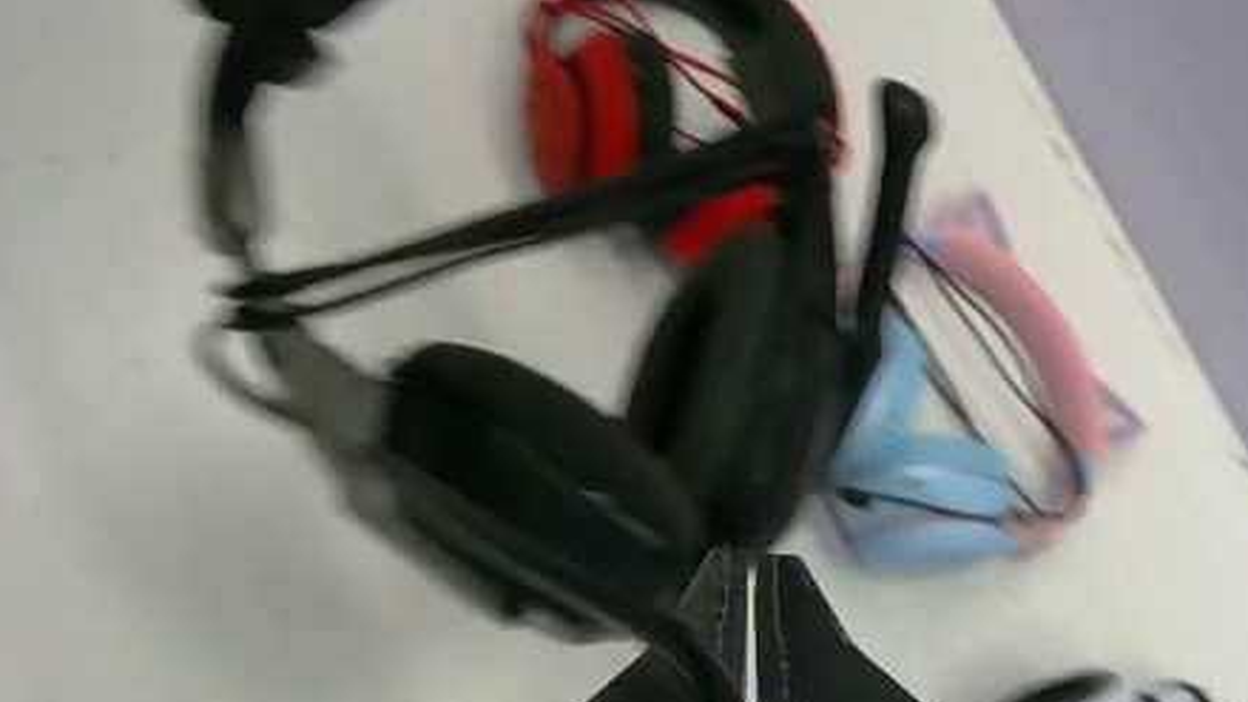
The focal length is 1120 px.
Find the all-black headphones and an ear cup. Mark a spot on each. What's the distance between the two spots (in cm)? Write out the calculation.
All-black headphones: at (564, 501), depth ≈ 25.6 cm
Ear cup: at (481, 422), depth ≈ 25.4 cm
Difference in the image plane ≈ 2.6 cm
Depth difference = 25.6 - 25.4 = 0.2 cm
Distance = √(difference in the image plane² + depth difference²) = √(2.6² + 0.2²) = 2.6 cm
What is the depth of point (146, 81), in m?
0.487
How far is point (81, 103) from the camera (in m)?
0.472
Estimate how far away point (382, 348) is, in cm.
49.6
